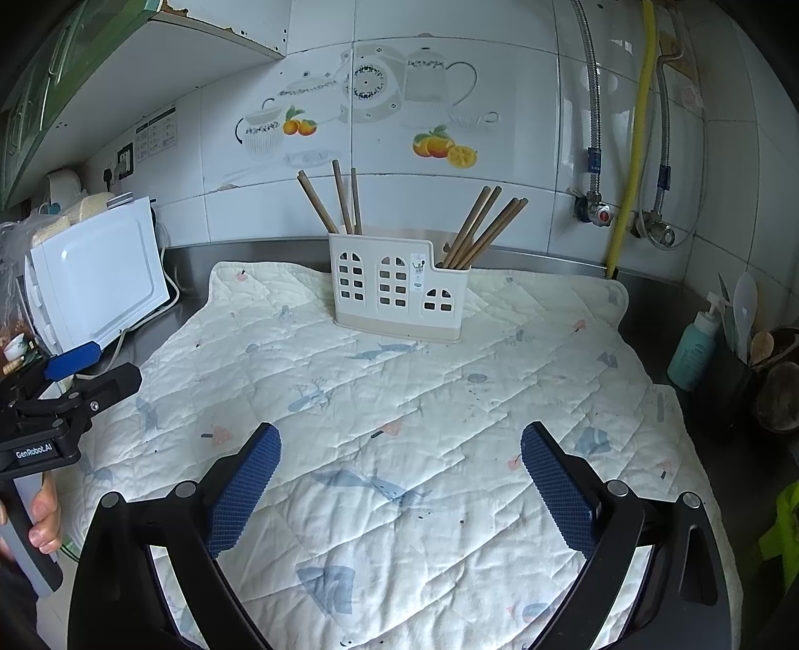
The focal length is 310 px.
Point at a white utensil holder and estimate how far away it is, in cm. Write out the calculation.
Position in the image: (389, 290)
Edges: (332, 281), (464, 294)
Apparent size = √((464 − 332)² + (294 − 281)²) = 133 px
Physical size ≈ 18.7 cm
Distance from the camera = focal length × physical size / apparent size = 310 × 18.7 / 133 = 43.6 cm
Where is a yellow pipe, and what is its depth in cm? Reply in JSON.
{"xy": [611, 256], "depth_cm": 42.2}
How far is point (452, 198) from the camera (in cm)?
44.6
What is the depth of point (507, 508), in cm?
21.4
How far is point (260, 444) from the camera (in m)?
0.086
